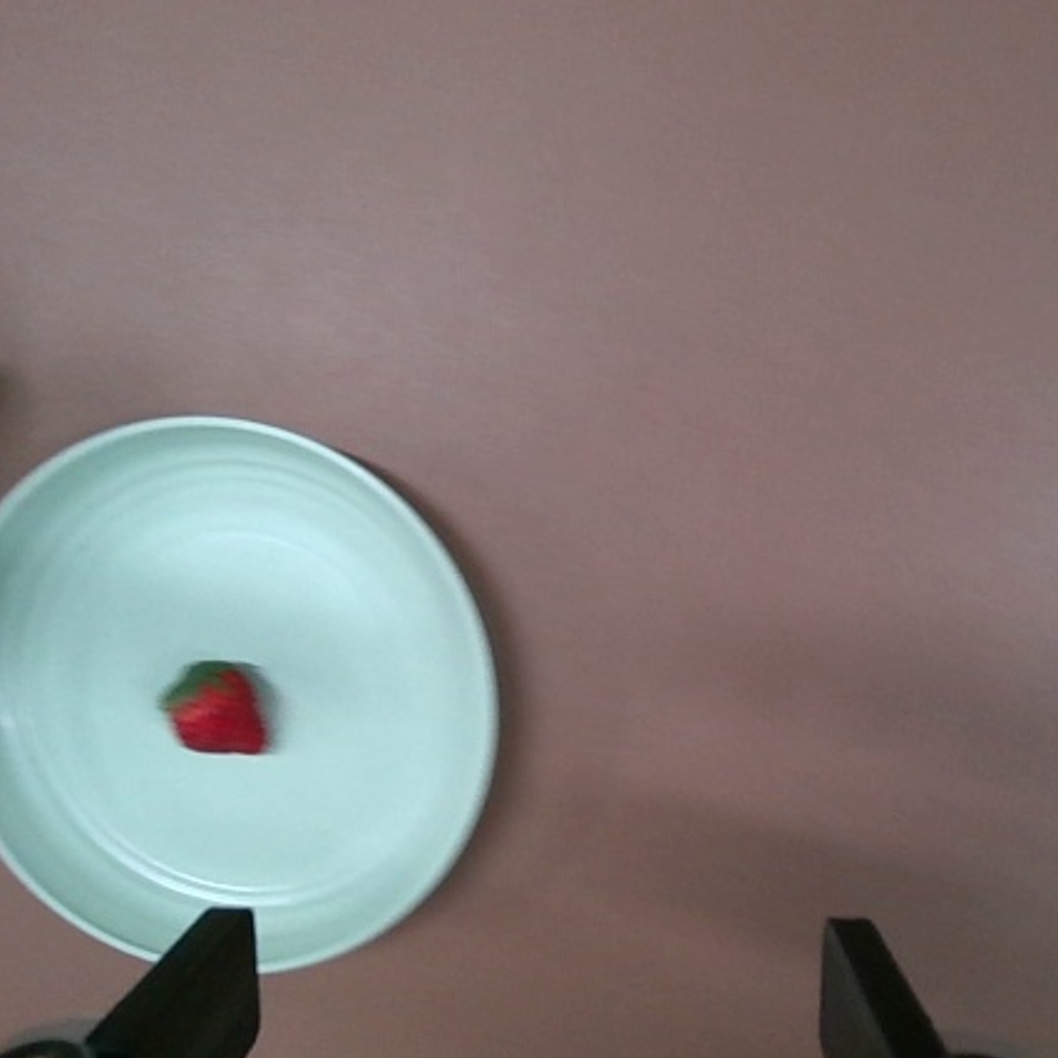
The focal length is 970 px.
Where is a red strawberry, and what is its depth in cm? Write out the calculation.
Pixel: (214, 714)
Endpoints: (162, 707), (259, 707)
Apparent size = 259 − 162 = 97 px
Actual size ≈ 3.2 cm
Depth = focal length × actual size / apparent size = 970 × 3.2 / 97 = 32.0 cm
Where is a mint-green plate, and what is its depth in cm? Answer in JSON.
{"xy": [172, 545], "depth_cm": 34.9}
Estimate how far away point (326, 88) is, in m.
0.33
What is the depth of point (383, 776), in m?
0.35
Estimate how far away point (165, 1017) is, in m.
0.12
